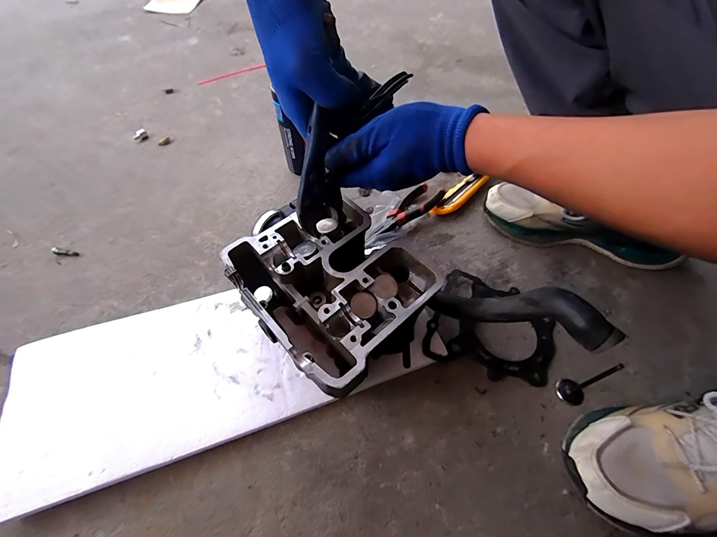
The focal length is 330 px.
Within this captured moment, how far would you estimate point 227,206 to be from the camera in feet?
1.709

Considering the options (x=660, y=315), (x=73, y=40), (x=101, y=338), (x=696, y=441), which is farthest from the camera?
(x=73, y=40)

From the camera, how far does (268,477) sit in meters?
0.317

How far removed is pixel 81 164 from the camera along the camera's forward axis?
22.56 inches

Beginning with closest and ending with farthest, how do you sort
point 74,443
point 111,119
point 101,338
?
point 74,443, point 101,338, point 111,119

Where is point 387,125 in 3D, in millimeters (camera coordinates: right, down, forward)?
(26, -126, 291)

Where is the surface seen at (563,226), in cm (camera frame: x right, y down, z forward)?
(27.4, -5.6, 44.3)

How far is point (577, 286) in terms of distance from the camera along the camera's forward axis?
0.440 meters

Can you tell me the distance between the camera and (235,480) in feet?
1.032

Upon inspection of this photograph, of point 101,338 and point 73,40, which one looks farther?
point 73,40

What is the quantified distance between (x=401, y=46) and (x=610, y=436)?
881 mm

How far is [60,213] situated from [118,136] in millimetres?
198

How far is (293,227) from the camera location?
35.7 cm

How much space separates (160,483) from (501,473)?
0.324m

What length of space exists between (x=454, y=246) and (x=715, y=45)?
0.298 metres

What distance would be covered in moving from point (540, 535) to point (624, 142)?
12.77 inches

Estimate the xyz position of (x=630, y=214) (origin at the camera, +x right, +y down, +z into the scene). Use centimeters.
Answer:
(16.6, -3.3, 20.2)

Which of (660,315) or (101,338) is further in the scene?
(660,315)

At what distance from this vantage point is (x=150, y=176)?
0.568 meters

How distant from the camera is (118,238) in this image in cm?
47.9

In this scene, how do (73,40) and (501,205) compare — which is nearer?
(501,205)

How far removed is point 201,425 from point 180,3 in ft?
3.907

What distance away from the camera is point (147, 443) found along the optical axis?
31.4 cm
